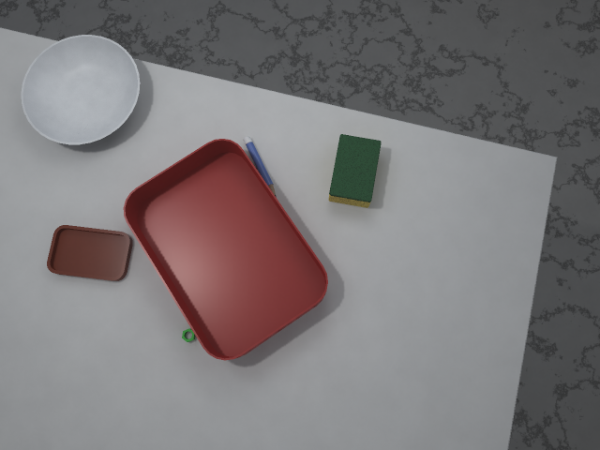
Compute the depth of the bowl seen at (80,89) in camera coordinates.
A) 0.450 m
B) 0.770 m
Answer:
B
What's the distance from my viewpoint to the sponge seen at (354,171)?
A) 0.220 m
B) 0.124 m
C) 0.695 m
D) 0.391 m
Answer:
C
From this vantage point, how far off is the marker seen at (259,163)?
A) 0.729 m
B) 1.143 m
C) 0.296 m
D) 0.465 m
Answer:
A
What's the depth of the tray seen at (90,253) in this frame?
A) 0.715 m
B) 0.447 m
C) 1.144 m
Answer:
A
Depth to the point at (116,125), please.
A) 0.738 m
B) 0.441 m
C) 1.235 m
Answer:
A
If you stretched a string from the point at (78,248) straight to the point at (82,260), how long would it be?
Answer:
0.018 m.
